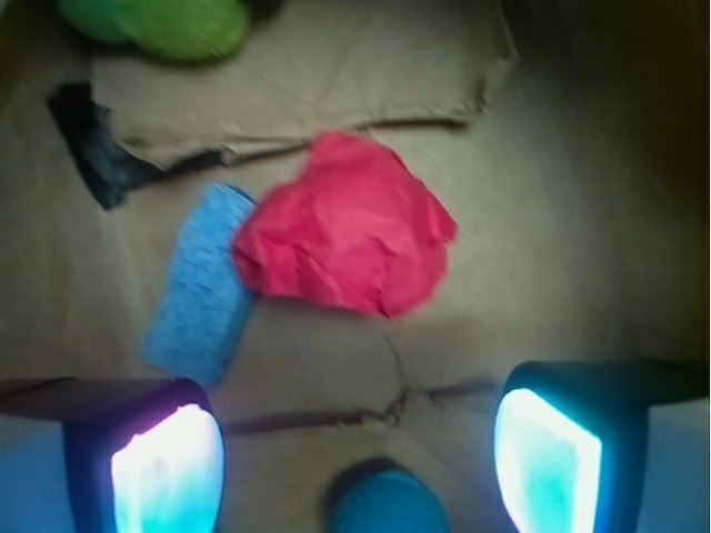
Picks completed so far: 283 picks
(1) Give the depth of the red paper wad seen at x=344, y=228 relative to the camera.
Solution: 9 centimetres.
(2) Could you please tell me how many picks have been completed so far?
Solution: 283 picks
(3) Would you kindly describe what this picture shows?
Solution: Two glowing gripper fingers reach over a brown surface holding a crumpled pinkish-red item, a blue sponge, a rounded blue object and something bright green.
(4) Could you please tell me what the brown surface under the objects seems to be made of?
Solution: Cardboard, it seems
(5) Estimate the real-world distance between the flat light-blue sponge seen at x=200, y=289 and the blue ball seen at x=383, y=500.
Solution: 9 centimetres.
